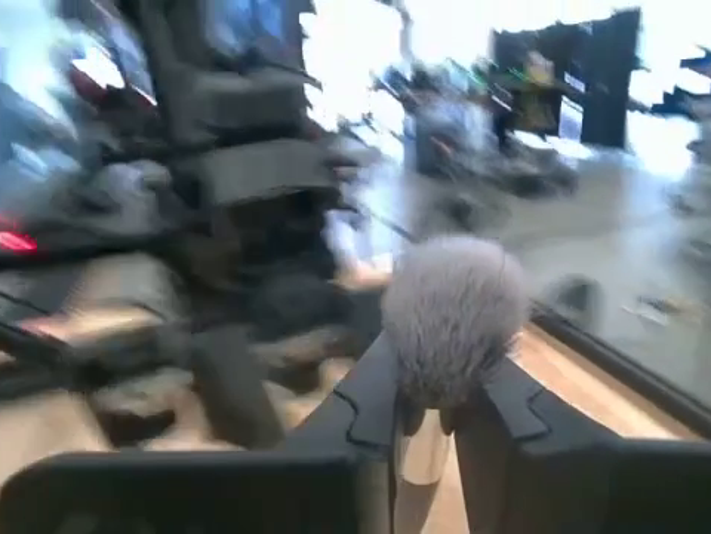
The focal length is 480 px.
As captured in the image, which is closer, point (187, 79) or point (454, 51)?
point (187, 79)

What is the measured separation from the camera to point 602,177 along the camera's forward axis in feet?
15.11

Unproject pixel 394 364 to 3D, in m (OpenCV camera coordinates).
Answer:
(0.007, 0.017, 0.084)

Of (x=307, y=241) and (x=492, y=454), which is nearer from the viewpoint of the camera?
(x=492, y=454)

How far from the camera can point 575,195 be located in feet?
13.69

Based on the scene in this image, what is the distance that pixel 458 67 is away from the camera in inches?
165.73

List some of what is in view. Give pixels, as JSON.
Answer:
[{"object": "brush", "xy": [452, 319]}]

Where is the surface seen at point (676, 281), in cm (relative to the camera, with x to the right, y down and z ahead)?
(177.1, 7.7, 256.7)

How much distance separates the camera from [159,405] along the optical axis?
0.21 meters

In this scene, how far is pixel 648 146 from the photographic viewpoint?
4.17m

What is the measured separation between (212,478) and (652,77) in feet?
16.49

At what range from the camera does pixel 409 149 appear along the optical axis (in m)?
4.36

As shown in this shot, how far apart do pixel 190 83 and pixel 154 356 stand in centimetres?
12.6

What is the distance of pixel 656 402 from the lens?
41.9cm

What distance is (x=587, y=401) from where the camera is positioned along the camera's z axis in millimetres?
433

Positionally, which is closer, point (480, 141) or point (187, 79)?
point (187, 79)

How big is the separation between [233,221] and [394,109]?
4280 millimetres

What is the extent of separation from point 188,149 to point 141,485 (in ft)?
0.69
